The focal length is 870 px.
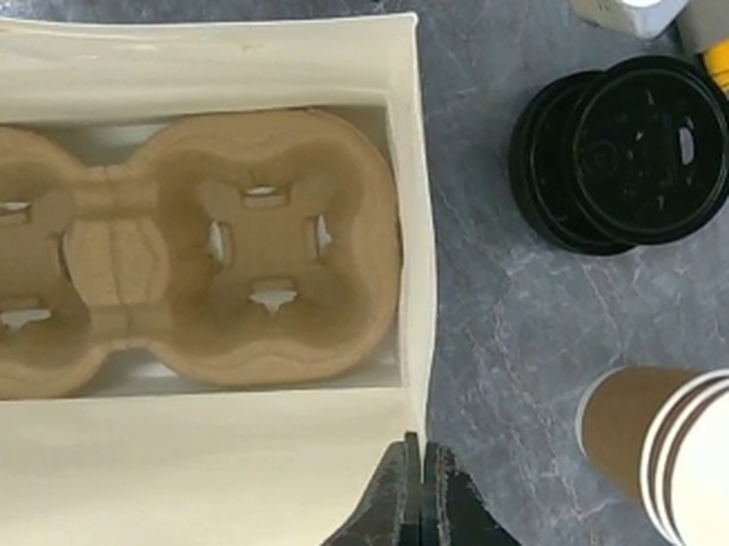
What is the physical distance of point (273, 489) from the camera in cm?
29.9

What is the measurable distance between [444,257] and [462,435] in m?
0.095

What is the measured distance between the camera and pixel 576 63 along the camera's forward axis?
45.5 cm

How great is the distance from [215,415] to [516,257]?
0.624 ft

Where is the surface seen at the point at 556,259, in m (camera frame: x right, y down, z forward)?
(0.102, -0.007, 0.460)

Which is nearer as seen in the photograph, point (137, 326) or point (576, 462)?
point (137, 326)

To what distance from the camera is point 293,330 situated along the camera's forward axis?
0.349 m

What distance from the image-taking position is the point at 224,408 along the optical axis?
0.344 metres

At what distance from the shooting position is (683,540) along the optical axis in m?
0.358

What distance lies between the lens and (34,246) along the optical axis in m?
0.349

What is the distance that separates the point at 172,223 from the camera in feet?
1.120

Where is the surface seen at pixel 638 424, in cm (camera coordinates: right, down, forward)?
(12.7, 7.0, 39.2)

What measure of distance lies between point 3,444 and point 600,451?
0.906 feet

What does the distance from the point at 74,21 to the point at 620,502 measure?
371mm

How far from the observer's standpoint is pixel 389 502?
0.374 ft

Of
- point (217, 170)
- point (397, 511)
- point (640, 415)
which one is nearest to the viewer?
point (397, 511)

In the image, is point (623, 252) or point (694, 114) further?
point (623, 252)

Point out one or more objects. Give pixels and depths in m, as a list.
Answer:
- two-hole cardboard cup carrier (103, 255): 0.337 m
- loose black lid (623, 157): 0.430 m
- cream bag (59, 544): 0.276 m
